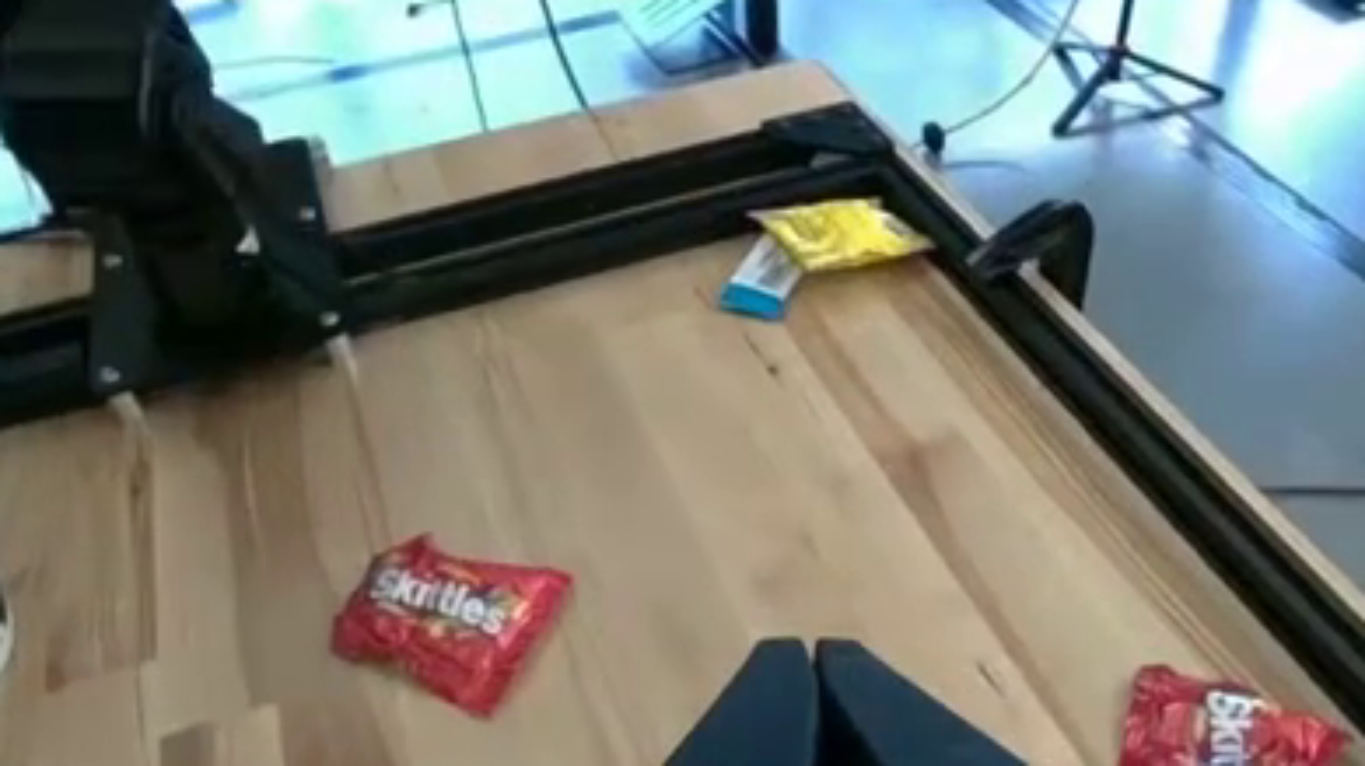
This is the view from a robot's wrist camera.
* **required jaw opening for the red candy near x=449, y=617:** 5.1 cm.
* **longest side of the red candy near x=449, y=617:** 7.4 cm.
